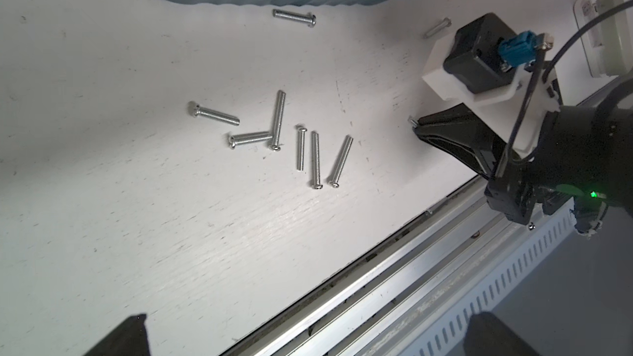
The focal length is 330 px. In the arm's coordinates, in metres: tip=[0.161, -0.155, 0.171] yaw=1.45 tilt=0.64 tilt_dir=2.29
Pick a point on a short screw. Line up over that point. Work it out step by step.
Short screw: pixel (300, 163)
Where the gripper would land: (214, 214)
Offset right in the picture ≈ 0.067 m
Offset up in the picture ≈ 0.032 m
Picture right, in the arm's axes = (cos(yaw), sin(yaw)) = (cos(1.45), sin(1.45)) = (0.121, 0.993)
Picture up, in the arm's axes = (-sin(yaw), cos(yaw)) = (-0.993, 0.121)
Move = offset right * picture right + offset up * picture up = 0.067 * (0.121, 0.993) + 0.032 * (-0.993, 0.121) = (-0.024, 0.070) m
Target = tip + move = (0.161, -0.155) + (-0.024, 0.070) = (0.137, -0.085) m
Length of the move = sqrt((-0.024)^2 + 0.070^2) = 0.074 m
Lined up before moving (within 0.02 m)? 0.074 >= 0.02, so no
